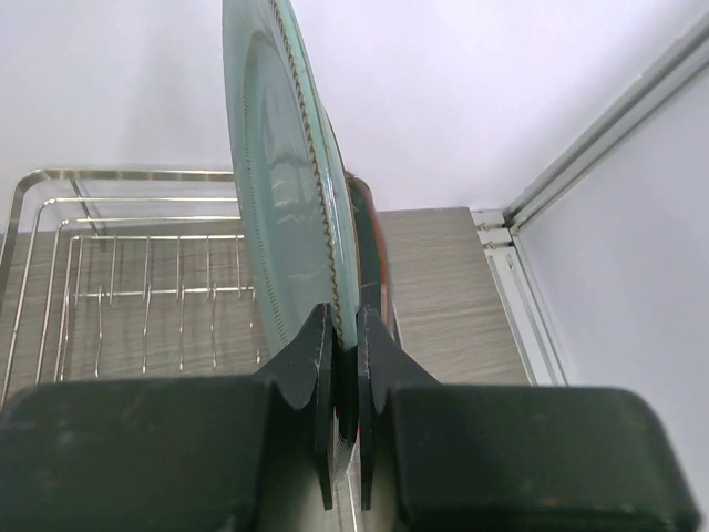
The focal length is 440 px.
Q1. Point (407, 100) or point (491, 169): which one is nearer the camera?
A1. Point (407, 100).

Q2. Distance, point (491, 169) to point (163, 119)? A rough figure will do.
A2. Approx. 14 inches.

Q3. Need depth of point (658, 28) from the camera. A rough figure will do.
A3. Approx. 15 inches.

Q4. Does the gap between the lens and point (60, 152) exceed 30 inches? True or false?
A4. False.

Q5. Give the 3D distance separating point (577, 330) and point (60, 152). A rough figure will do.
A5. Approx. 24 inches.

